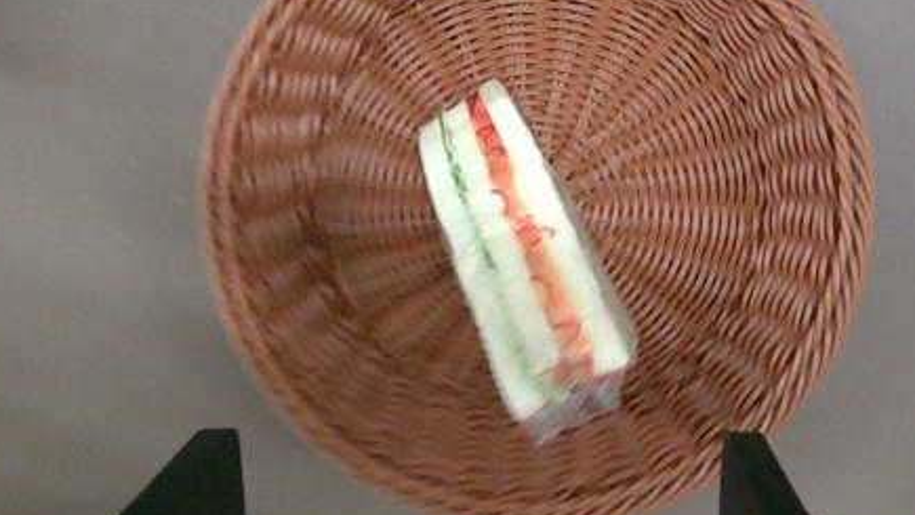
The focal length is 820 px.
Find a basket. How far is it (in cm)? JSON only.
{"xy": [676, 76], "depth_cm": 38.9}
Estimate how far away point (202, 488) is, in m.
0.132
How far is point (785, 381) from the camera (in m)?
0.361
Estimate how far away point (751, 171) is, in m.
0.399
